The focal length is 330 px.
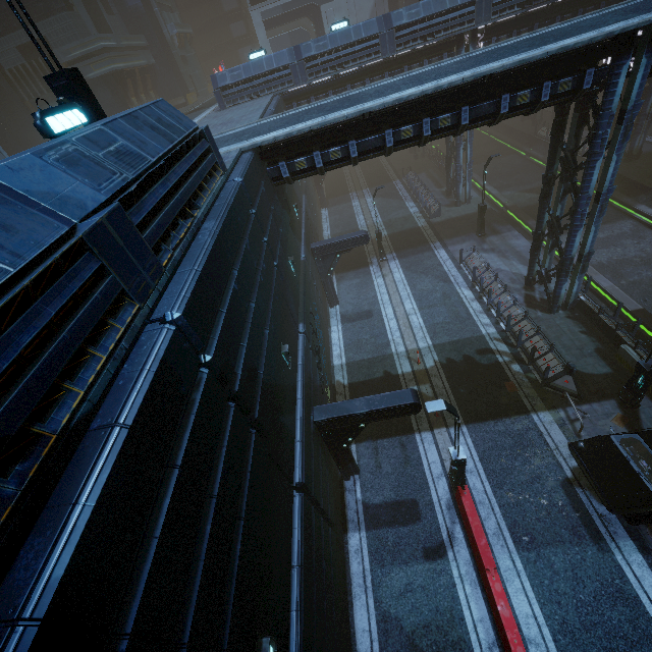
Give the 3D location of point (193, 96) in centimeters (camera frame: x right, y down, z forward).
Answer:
(-1556, -2689, 3816)

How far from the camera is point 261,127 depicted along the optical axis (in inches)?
523

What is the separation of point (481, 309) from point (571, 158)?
841cm

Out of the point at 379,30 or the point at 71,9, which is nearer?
the point at 379,30

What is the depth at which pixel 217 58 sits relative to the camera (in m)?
52.0

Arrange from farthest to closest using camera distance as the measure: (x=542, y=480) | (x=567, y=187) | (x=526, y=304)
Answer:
(x=526, y=304) > (x=567, y=187) > (x=542, y=480)

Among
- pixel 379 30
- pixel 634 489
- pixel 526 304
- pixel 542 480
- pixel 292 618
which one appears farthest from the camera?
pixel 379 30

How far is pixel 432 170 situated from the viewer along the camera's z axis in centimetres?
3662

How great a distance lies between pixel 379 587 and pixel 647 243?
2608cm

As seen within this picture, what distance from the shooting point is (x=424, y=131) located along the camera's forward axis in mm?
11664

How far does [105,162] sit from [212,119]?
18779 mm

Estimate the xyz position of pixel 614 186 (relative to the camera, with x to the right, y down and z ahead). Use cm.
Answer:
(1184, -570, 1337)

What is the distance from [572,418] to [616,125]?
11.4 meters

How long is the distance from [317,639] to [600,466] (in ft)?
33.0

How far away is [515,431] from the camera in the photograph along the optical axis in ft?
45.5

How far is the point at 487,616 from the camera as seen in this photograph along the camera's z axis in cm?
1011

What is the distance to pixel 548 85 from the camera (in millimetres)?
10906

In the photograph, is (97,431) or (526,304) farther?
(526,304)

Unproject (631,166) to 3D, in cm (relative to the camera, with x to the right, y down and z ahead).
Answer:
(2496, -1304, 2667)

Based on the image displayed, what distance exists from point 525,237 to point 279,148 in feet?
69.9

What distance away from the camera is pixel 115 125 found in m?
5.80

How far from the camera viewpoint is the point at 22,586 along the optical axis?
2.36 meters

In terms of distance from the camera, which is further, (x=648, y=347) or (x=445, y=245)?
(x=445, y=245)
